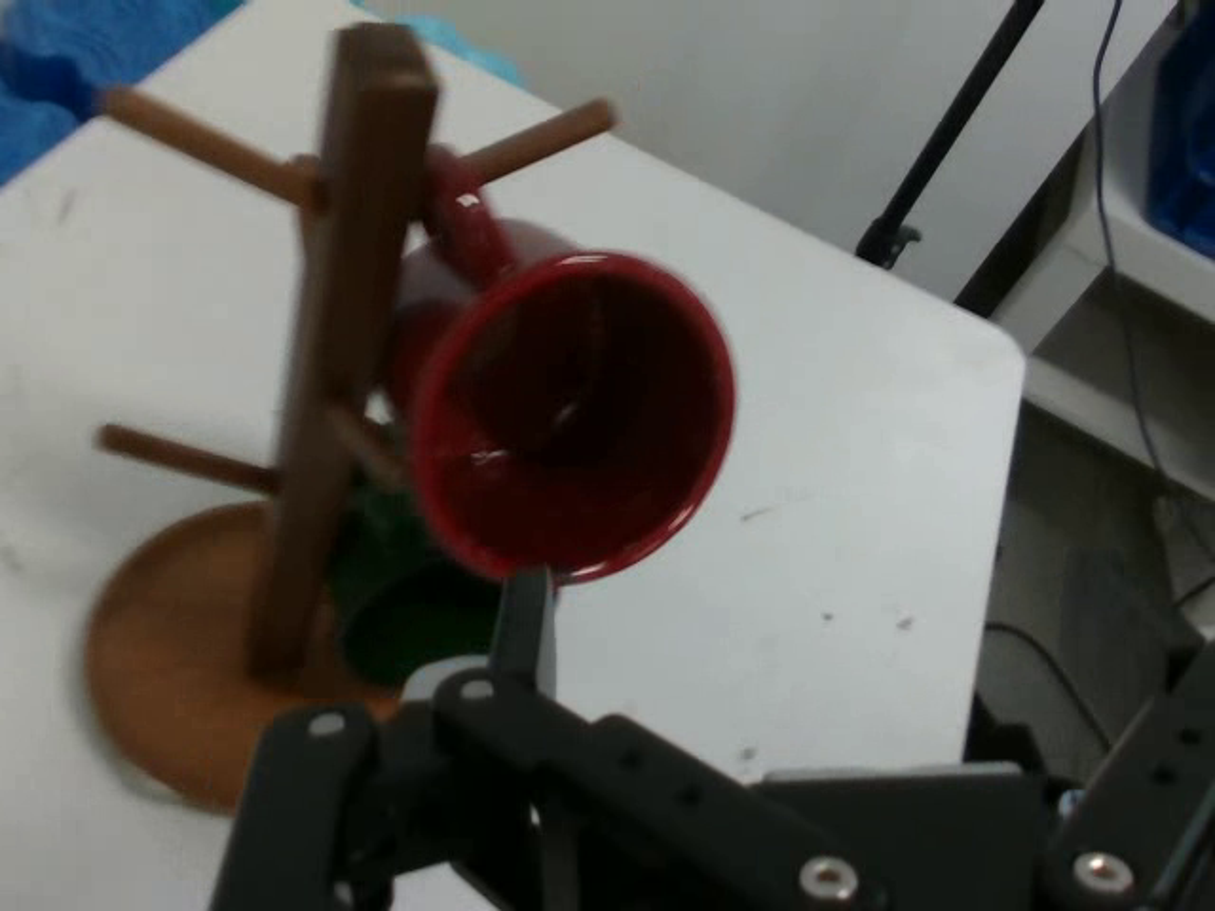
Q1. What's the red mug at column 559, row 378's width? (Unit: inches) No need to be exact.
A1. Roughly 4 inches.

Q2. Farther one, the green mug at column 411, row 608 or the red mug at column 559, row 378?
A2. I'd go with the green mug.

